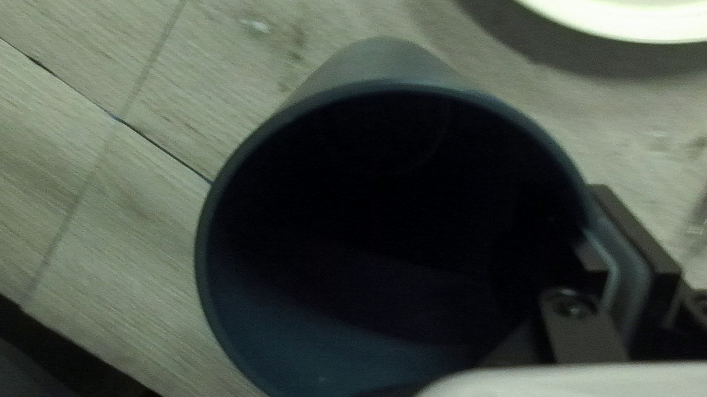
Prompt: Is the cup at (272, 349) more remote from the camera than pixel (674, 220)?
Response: No.

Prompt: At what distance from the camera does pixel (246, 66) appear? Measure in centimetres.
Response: About 35.4 centimetres.

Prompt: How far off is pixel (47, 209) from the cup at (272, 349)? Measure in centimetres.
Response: About 29.6 centimetres.

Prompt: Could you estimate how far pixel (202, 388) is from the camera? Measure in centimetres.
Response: About 42.3 centimetres.

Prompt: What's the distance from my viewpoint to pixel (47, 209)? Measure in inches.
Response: About 15.5 inches.

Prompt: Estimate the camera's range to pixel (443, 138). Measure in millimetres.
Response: About 275 millimetres.

